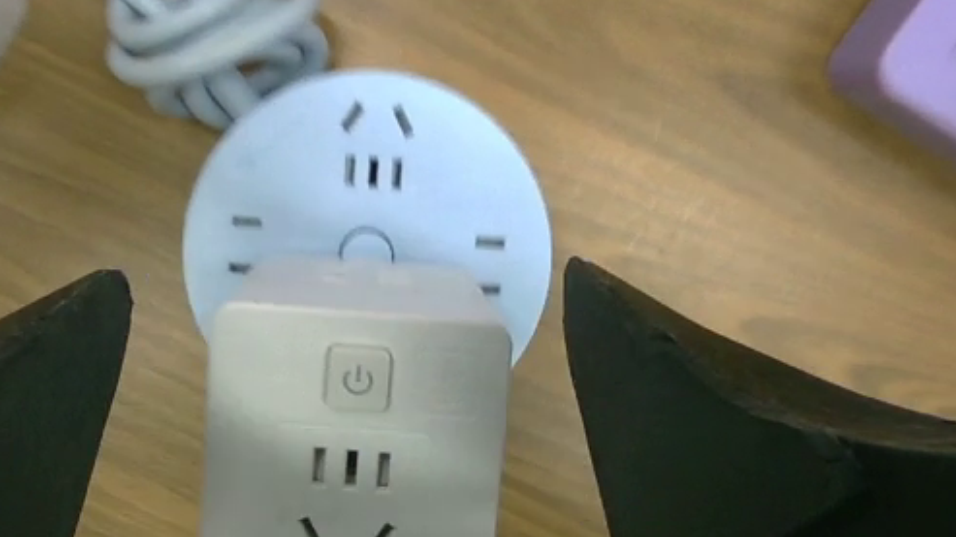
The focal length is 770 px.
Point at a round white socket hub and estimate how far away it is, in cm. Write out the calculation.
Position in the image: (373, 165)
Edge pixels: (192, 195), (548, 224)
Size in the image = sqrt((548 - 192)**2 + (224 - 195)**2) = 357 px
True size ~ 9.5 cm
Depth = focal length * true size / size in the image = 770 * 9.5 / 357 = 20.5 cm
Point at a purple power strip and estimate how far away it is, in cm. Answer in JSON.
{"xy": [912, 59], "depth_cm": 20.5}
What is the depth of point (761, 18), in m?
0.239
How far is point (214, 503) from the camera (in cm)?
12.9
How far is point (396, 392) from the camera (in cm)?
12.8
